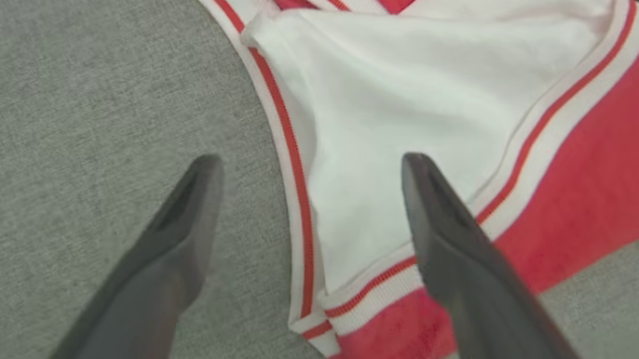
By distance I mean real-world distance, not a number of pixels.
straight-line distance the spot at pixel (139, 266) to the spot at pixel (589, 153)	16.7 centimeters.
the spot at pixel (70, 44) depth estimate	16.3 centimeters.
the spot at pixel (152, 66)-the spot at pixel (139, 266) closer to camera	The spot at pixel (139, 266).
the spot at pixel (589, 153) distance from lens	17.4 centimeters.
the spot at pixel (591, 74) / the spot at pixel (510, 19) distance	3.4 centimeters.
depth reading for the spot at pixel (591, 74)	16.2 centimeters.
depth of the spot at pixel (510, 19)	16.2 centimeters.
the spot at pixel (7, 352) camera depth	16.1 centimeters.
